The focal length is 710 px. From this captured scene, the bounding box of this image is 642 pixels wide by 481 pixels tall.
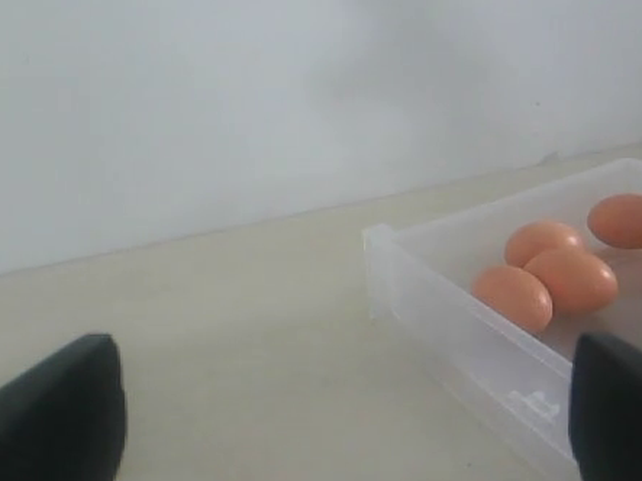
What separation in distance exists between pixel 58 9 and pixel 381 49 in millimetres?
278

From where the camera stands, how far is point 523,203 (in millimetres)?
521

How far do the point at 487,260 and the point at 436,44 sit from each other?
0.254 meters

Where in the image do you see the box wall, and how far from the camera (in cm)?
(473, 336), 39.7 cm

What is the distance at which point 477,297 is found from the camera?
17.42 inches

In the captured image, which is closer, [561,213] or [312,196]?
[561,213]

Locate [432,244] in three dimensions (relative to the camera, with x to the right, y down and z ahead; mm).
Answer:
(77, 3, 490)

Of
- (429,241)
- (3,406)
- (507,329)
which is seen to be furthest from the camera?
(429,241)

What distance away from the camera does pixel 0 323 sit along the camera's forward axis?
59.2 cm

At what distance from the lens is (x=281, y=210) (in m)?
0.712

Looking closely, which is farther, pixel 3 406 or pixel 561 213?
pixel 561 213

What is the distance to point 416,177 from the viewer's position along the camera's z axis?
0.735 meters

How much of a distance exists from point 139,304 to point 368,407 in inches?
9.39

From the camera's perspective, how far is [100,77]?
1.990 ft

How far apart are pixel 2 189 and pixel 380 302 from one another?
13.93 inches

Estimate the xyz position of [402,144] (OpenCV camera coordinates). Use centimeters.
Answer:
(8.2, -9.7, 71.2)

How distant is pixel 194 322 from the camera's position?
21.66 inches

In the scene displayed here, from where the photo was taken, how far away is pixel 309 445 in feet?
1.353
